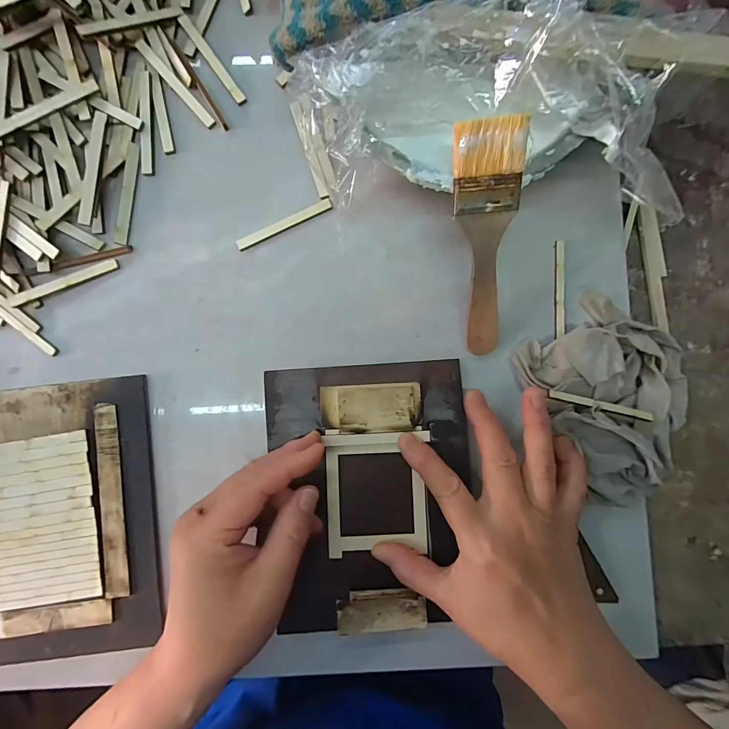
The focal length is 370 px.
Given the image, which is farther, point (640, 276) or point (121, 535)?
point (640, 276)

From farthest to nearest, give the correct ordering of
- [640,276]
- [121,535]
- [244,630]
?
1. [640,276]
2. [121,535]
3. [244,630]

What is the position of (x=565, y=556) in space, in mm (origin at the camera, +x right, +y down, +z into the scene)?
(125, 119, 228)

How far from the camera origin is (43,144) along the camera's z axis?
0.920 ft

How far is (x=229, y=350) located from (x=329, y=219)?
0.13 m

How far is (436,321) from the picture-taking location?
0.29 meters

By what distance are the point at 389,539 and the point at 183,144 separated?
345 mm

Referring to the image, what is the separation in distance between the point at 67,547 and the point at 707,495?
1.616ft

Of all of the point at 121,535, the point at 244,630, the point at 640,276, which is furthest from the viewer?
the point at 640,276

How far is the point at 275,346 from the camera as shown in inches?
11.10

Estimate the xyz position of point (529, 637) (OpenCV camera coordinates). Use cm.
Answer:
(9.3, 15.5, 20.9)

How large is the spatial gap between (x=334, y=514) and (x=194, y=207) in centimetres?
26.2

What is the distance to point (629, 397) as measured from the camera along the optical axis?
284 mm

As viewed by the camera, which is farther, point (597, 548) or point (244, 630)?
point (597, 548)

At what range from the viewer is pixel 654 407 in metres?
0.27

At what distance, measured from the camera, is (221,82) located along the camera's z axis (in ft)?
0.96

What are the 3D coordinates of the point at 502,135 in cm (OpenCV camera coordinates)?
(8.0, -13.3, 21.4)

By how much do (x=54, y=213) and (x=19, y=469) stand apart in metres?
0.19

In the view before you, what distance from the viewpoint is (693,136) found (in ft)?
1.02

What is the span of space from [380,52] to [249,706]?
480 mm

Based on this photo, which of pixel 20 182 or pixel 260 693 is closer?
pixel 20 182

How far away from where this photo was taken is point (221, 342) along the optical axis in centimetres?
28.3

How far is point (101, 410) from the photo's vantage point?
273 millimetres
